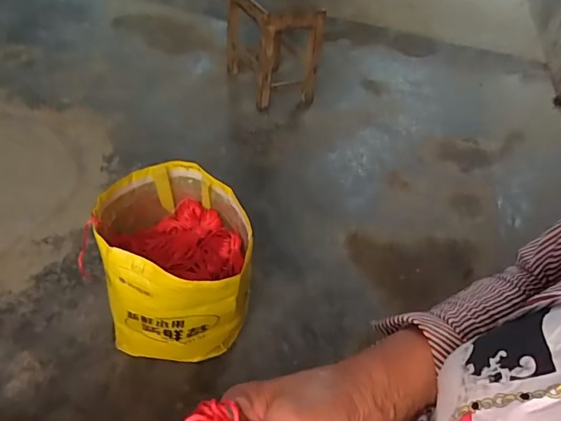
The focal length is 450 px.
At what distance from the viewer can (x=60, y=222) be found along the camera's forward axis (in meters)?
0.985

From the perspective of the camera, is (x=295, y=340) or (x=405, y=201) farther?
(x=405, y=201)

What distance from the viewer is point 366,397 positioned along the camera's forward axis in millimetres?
301

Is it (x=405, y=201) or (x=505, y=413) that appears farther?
(x=405, y=201)

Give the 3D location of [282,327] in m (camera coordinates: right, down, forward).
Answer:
(0.003, 0.224, 0.872)

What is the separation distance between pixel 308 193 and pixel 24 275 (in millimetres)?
664

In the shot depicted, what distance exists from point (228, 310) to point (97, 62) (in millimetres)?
1090

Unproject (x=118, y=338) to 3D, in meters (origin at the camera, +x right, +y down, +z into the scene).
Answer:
(-0.282, 0.222, 0.795)

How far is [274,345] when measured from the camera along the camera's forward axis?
839 millimetres

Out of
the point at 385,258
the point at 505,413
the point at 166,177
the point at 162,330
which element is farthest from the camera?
the point at 385,258

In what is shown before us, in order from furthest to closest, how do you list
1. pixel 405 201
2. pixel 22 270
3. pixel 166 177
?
pixel 405 201
pixel 22 270
pixel 166 177

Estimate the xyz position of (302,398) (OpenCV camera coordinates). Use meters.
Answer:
(0.014, 0.115, 0.279)

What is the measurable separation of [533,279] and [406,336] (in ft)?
0.376

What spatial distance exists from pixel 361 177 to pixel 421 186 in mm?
167

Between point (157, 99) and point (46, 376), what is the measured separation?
79.4cm

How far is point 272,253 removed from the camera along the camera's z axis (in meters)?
0.980

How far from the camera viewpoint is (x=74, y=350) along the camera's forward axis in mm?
789

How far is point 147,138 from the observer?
117.1 cm

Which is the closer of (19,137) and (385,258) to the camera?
(385,258)

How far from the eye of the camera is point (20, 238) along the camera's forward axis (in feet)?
3.112

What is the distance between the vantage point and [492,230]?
1054mm

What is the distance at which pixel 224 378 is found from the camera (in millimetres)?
773

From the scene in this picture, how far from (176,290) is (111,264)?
0.367 ft
